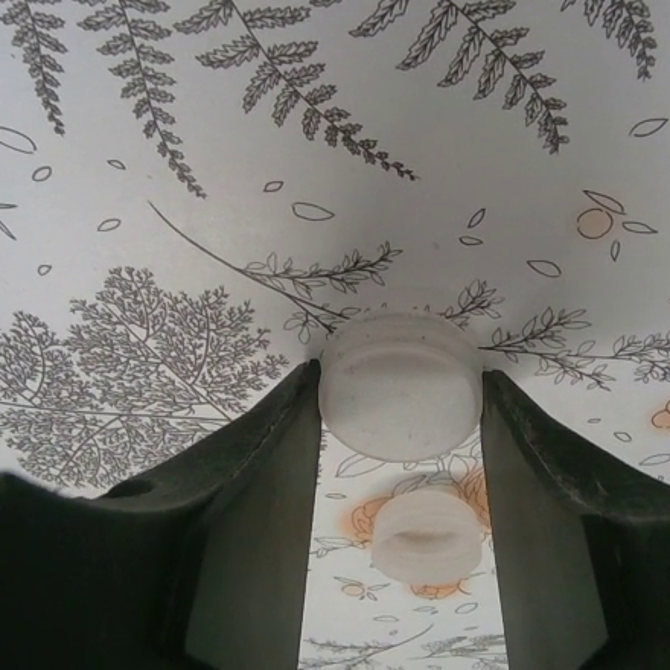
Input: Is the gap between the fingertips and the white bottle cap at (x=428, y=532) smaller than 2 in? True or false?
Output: False.
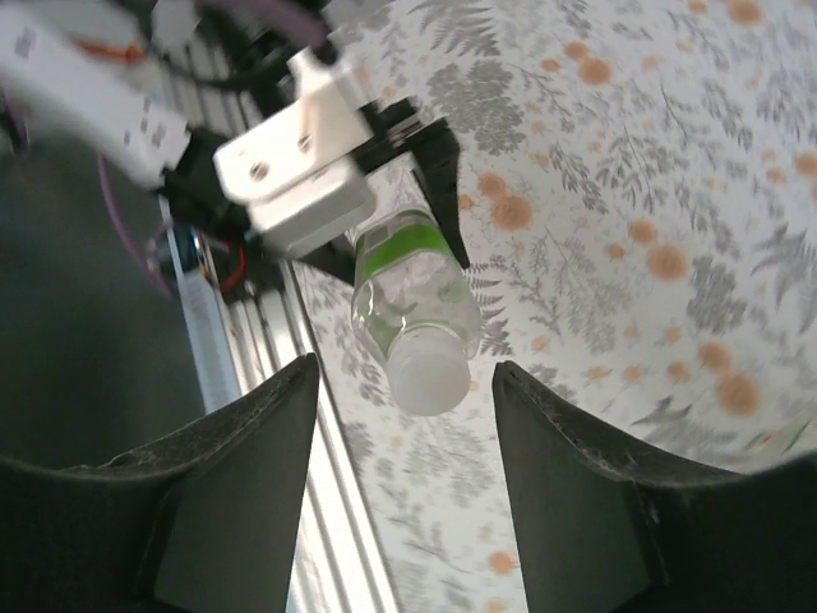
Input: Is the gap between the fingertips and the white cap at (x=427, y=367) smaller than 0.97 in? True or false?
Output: False.
